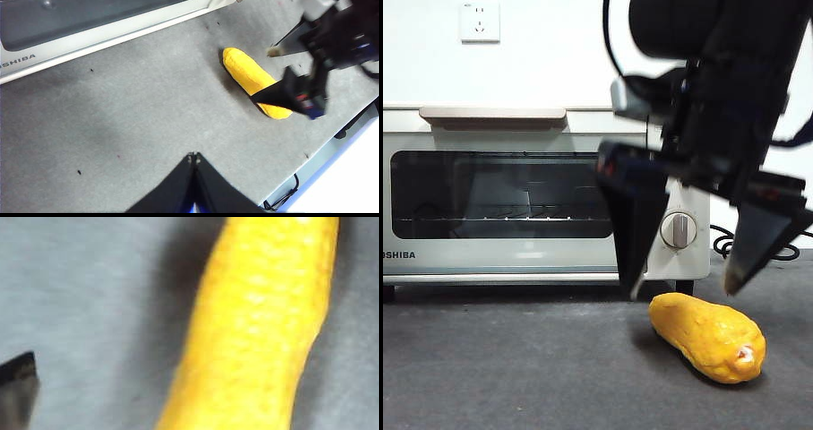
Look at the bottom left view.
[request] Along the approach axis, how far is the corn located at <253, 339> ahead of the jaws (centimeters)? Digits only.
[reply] 0.8
